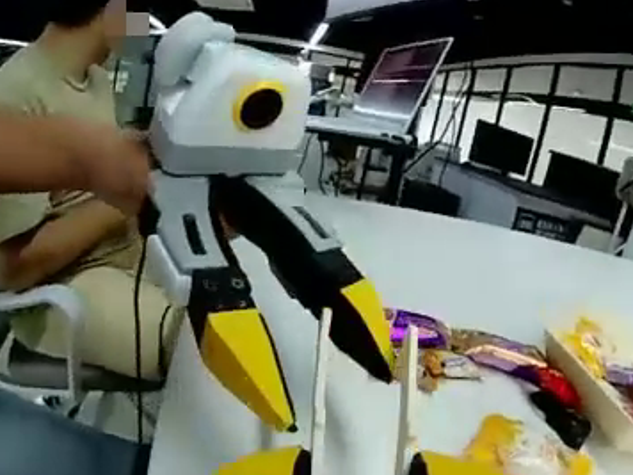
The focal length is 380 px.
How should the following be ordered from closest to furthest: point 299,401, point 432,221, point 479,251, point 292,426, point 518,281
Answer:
1. point 292,426
2. point 299,401
3. point 518,281
4. point 479,251
5. point 432,221

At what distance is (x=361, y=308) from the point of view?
0.169m

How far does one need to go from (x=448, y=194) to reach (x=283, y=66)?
8.454ft

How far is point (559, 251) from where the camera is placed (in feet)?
2.196

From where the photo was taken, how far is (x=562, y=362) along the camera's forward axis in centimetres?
21.5

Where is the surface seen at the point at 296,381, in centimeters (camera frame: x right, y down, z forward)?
(-1.3, 8.1, 20.2)

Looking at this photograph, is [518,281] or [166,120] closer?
[166,120]

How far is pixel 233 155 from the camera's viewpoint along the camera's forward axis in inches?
7.31

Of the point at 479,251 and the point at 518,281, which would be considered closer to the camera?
the point at 518,281

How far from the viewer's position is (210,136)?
17.0 centimetres

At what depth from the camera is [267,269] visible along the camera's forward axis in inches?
13.36

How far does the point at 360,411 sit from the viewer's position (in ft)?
0.604

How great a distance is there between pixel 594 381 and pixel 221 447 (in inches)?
8.90

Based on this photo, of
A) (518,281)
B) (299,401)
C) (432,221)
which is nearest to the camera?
(299,401)

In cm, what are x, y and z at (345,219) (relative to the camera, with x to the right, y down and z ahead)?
(4.2, -2.6, 54.3)

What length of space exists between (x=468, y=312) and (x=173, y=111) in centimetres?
29.2

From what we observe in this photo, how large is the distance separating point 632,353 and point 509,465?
0.261 m

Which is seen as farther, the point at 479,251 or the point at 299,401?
the point at 479,251

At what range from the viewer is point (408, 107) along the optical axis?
2.423ft

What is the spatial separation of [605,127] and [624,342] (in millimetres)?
3873

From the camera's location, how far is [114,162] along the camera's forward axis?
199mm

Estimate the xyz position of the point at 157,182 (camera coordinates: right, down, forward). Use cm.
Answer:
(-7.9, -2.9, 17.4)

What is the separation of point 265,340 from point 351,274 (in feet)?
0.204
